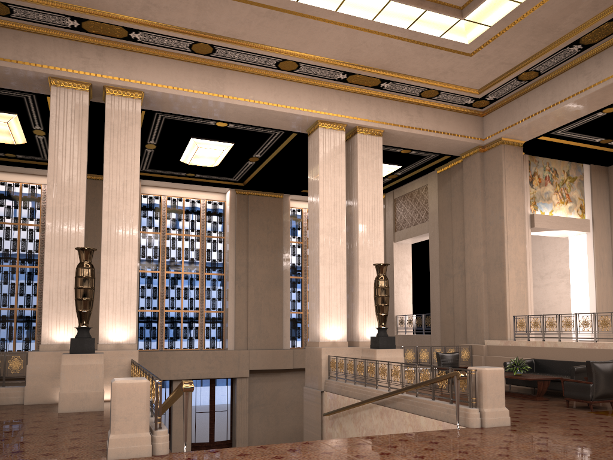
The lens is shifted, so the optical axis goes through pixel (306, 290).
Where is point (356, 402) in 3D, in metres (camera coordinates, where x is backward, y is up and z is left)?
(-10.32, -2.19, -0.98)

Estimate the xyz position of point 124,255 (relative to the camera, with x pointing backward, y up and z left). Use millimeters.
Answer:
(-10741, 715, 3700)

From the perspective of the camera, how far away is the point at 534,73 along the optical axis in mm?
12141

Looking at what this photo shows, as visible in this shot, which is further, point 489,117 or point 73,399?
point 489,117

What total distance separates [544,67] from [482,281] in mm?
5296

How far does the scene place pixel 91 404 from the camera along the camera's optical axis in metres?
8.82

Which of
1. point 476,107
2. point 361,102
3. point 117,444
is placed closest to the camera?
point 117,444

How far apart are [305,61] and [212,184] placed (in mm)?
7479

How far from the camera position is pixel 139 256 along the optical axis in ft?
58.8

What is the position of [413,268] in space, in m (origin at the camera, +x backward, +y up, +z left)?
(-22.04, 0.94, -4.49)

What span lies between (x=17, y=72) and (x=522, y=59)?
10.5 m

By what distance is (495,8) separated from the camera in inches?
386

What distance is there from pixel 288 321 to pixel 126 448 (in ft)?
44.9

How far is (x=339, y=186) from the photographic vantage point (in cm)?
1269

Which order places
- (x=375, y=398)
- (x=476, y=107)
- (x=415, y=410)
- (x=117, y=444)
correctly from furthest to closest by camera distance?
(x=476, y=107), (x=375, y=398), (x=415, y=410), (x=117, y=444)

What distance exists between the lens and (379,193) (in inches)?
516

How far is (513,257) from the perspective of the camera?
13613 mm

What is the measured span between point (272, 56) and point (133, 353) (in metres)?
6.89

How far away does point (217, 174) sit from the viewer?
687 inches

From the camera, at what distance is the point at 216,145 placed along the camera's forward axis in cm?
1439

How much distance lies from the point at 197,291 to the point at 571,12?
13.4 metres

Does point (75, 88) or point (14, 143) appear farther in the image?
point (14, 143)

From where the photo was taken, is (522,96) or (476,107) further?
(476,107)
